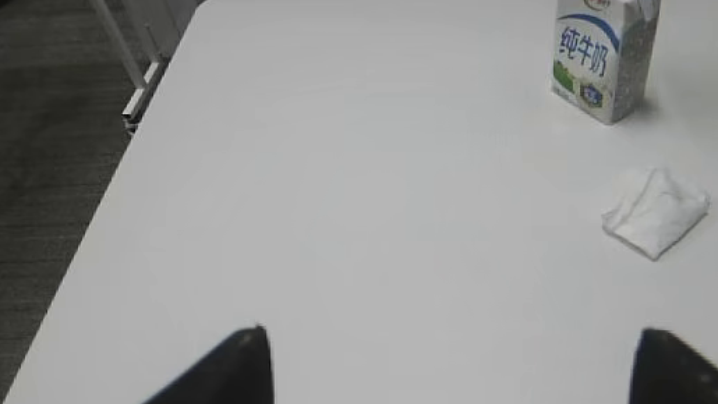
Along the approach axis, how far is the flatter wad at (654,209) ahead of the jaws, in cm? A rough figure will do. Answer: approx. 30 cm
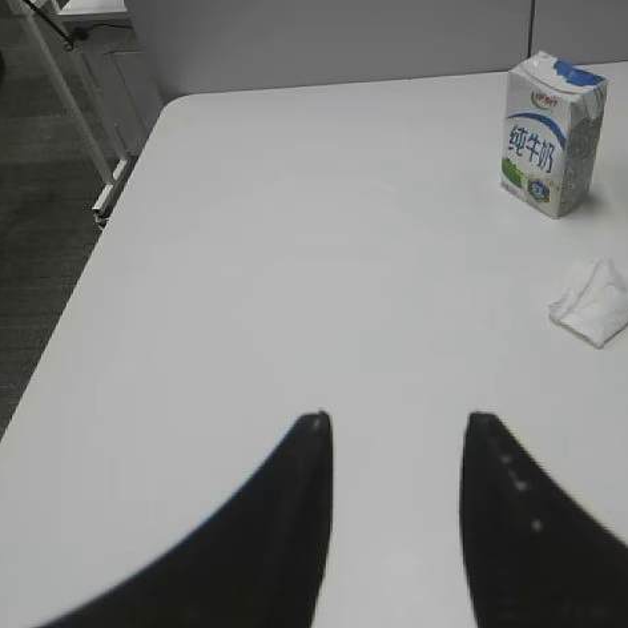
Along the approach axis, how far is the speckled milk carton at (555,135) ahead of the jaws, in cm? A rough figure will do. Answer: approx. 36 cm
